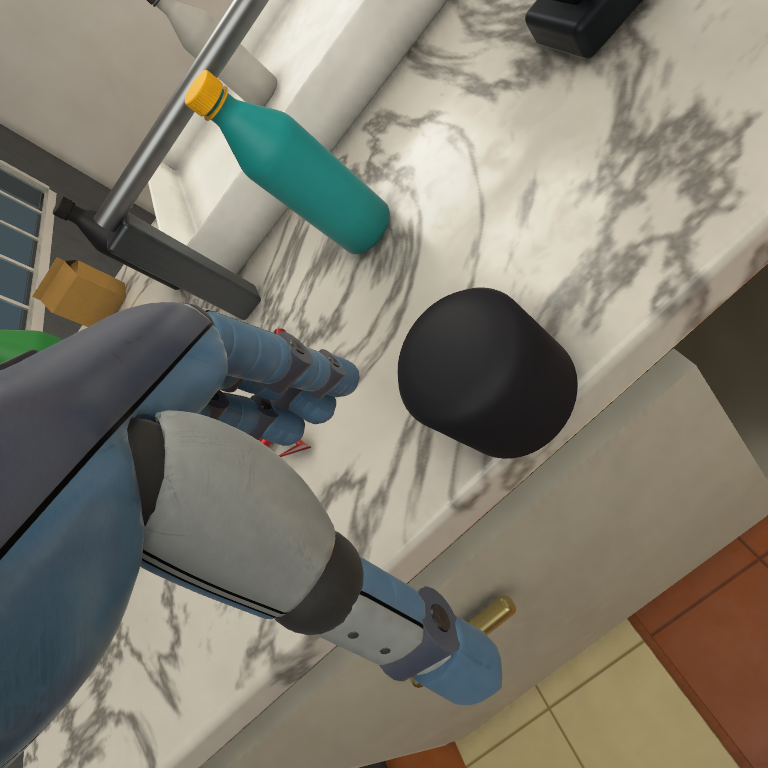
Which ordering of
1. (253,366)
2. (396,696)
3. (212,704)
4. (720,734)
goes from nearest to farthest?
(253,366) < (212,704) < (396,696) < (720,734)

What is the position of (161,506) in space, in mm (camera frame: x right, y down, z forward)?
(-31, 17, 73)

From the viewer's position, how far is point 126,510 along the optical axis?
67 millimetres

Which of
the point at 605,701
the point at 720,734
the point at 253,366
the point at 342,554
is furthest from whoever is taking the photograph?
the point at 605,701

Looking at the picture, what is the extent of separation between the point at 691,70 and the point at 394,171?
28.9cm

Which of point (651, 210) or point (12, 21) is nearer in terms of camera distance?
point (651, 210)

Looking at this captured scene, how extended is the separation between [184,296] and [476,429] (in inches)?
26.46

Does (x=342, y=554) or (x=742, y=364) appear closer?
(x=342, y=554)

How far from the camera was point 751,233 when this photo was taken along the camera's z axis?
1.011 ft

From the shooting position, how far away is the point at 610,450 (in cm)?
46.1

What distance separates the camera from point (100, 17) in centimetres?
229.3

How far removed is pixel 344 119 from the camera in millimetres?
654

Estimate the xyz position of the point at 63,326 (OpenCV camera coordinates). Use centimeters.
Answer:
(-100.5, -18.0, 161.6)

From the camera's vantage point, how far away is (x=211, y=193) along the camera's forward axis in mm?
900

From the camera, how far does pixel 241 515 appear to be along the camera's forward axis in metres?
0.078

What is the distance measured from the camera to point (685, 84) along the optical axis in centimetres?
36.8

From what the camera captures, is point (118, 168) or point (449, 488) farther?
point (118, 168)

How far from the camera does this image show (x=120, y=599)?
0.066 meters

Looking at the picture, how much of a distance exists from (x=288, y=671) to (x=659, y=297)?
0.415 m

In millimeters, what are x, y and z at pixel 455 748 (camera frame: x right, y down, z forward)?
(160, 813, 1150)

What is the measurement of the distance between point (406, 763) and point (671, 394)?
3.900 feet

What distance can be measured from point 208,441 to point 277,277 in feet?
1.989

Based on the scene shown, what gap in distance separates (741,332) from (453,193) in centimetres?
83.2
